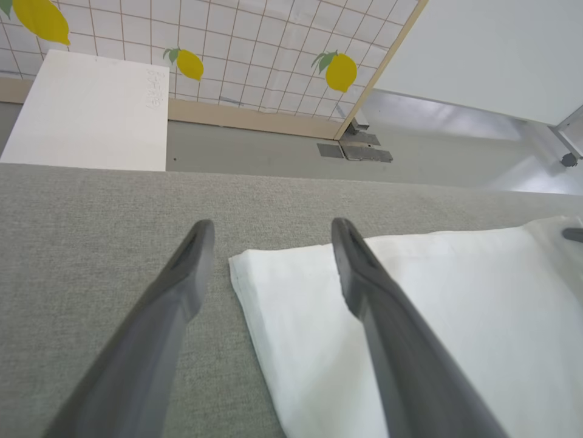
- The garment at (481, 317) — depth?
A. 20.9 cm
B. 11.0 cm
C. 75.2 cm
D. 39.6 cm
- A
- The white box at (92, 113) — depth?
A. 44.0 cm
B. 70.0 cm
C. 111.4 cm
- A
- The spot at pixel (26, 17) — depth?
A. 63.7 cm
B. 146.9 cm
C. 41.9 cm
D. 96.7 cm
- C
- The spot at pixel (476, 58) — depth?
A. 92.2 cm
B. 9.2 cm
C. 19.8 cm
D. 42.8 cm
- A
